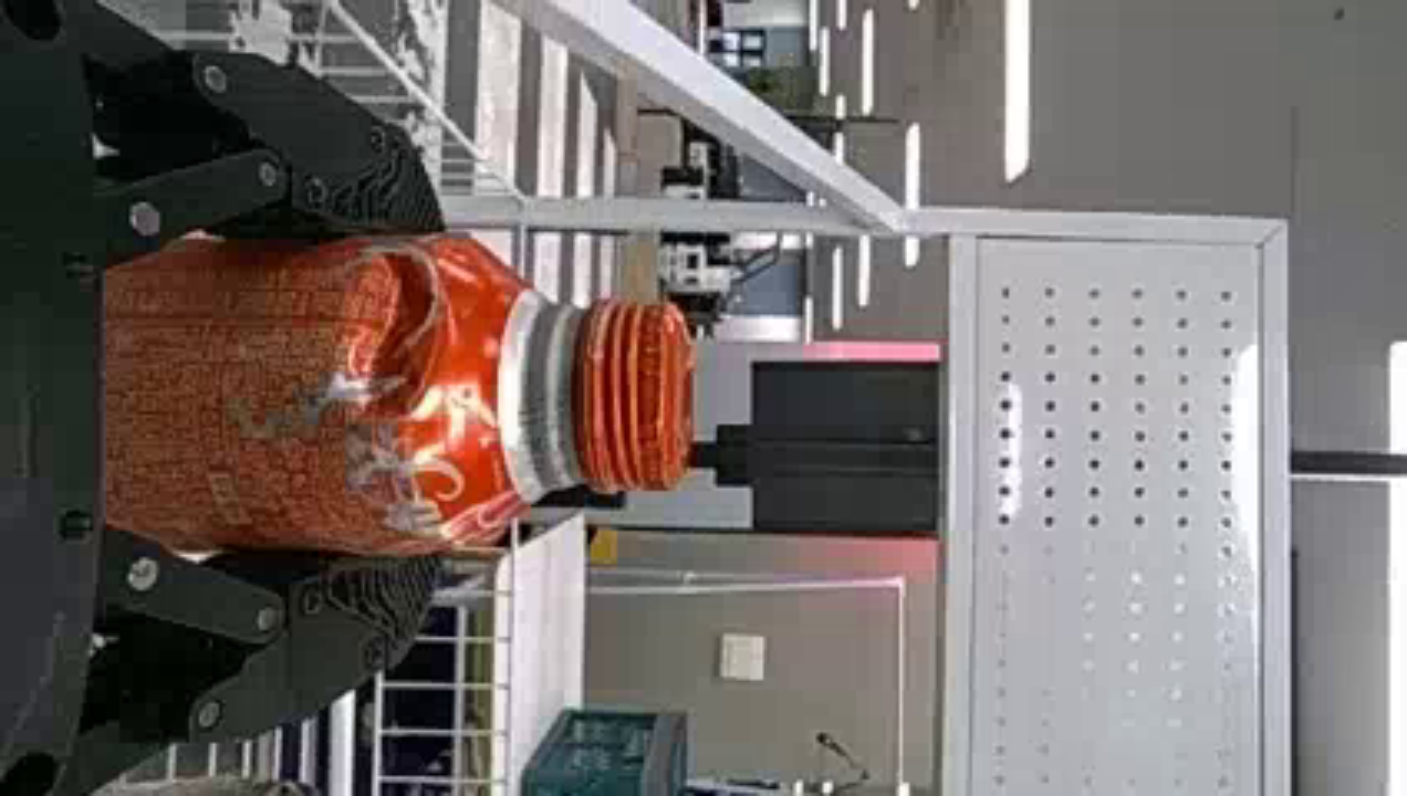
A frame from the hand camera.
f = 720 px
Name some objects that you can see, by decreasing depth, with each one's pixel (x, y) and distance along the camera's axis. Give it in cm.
green plastic crate: [585, 751], 126.5 cm
white perforated metal panel: [1110, 529], 39.7 cm

